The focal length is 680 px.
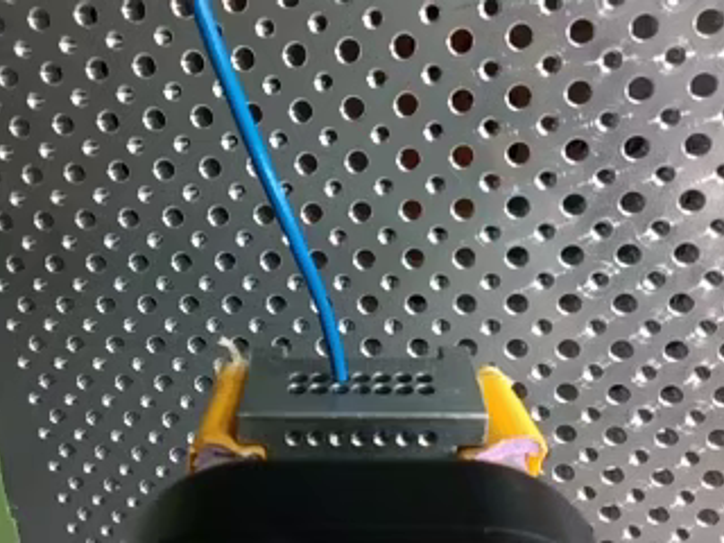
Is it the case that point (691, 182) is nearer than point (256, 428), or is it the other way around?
point (256, 428)

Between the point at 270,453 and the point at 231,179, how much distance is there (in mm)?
183

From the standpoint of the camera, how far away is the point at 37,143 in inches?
11.19

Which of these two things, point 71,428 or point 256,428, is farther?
point 71,428

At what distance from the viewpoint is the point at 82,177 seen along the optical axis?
0.290 metres

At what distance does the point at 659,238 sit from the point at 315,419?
19.3 centimetres

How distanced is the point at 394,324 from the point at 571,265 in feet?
0.250

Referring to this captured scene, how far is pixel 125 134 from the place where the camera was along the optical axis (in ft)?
0.907

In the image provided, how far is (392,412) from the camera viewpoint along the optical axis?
0.107 meters

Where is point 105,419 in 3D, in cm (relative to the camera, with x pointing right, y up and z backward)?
(-12.6, -7.3, -33.2)

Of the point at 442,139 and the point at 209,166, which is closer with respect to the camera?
the point at 442,139

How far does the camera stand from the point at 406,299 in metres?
0.282

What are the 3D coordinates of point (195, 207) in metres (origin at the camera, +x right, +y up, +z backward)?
(-0.069, 0.027, -0.283)

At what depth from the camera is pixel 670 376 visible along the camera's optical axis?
0.275 meters

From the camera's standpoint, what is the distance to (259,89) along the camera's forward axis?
10.27 inches

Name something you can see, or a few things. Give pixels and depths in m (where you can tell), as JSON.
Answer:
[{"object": "rigid black connector", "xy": [360, 392], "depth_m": 0.114}, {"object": "blue cable", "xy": [274, 191]}]

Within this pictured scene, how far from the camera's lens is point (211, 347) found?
0.306 m
